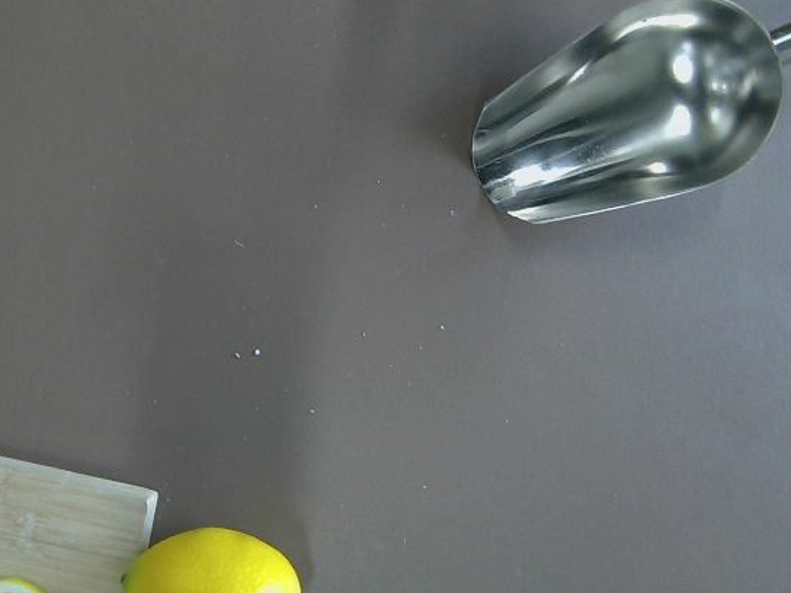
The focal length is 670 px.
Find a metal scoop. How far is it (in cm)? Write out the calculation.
Location: (653, 106)
Edge pixels: (605, 23), (688, 190)
Apparent size = sqrt((688 - 605)**2 + (190 - 23)**2) = 186 px
True size ~ 9.5 cm
Distance from the camera = focal length * true size / apparent size = 670 * 9.5 / 186 = 34.2 cm
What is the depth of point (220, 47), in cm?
37.7
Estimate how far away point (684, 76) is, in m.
0.34
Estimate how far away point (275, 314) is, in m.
0.37
